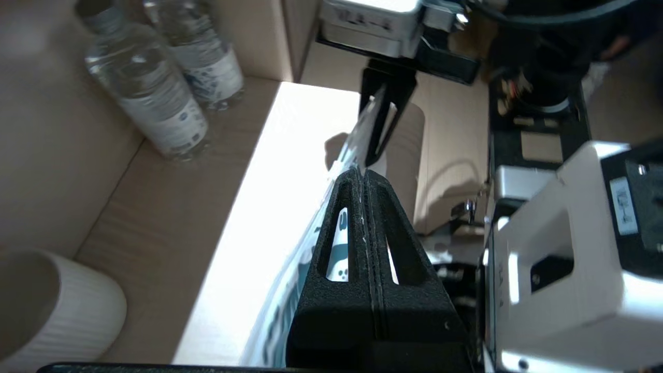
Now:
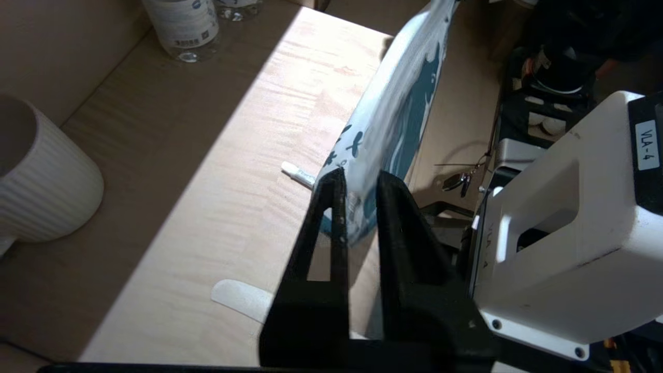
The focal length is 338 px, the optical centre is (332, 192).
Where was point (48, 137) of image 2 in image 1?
[70, 281]
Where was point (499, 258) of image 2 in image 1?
[513, 298]
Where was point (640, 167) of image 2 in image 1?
[620, 231]
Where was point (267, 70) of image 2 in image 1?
[257, 153]
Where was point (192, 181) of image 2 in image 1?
[204, 281]
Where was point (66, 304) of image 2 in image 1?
out of view
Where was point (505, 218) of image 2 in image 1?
[513, 255]
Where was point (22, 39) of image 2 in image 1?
[36, 186]
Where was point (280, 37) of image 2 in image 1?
[265, 117]
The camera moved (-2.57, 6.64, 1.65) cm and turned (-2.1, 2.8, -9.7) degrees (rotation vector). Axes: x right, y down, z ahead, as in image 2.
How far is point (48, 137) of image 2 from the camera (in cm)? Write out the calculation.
Same point in image 1: (70, 281)
Lens distortion: small
Without the rotation = (70, 281) rotated by (2.1, -2.8, 9.7) degrees = (34, 223)
Shift in y = 223 - 137 = 86 px
Pixels from centre = 223 - 192 = 31 px
Depth = (focal length · move down - pixels from centre · move ahead) / shift = (338 · 6.64 - 31 · 1.65) / 86 = (2244.32 - 51.15) / 86 = 2193.17 / 86 = 25.5 cm
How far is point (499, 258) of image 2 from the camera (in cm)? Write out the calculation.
Same point in image 1: (513, 298)
Lens distortion: small
Without the rotation = (513, 298) rotated by (2.1, -2.8, 9.7) degrees = (472, 309)
Shift in y = 309 - 258 = 51 px
Pixels from centre = 309 - 192 = 117 px
Depth = (focal length · move down - pixels from centre · move ahead) / shift = (338 · 6.64 - 117 · 1.65) / 51 = (2244.32 - 193.05) / 51 = 2051.27 / 51 = 40.2 cm
